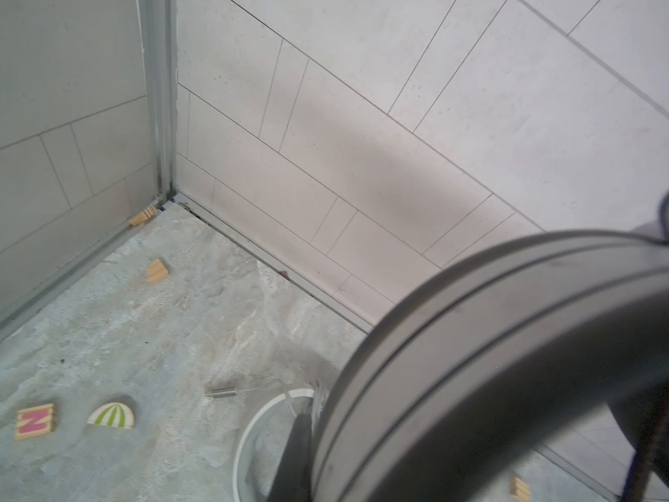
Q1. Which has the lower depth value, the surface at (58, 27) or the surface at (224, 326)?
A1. the surface at (58, 27)

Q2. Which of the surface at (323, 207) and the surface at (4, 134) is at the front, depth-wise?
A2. the surface at (4, 134)

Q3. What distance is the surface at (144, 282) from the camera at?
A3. roughly 430 millimeters

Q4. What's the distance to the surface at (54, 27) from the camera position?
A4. roughly 277 millimeters

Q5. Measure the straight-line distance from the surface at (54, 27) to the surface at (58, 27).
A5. roughly 3 millimeters

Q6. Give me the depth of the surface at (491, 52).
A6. roughly 293 millimeters

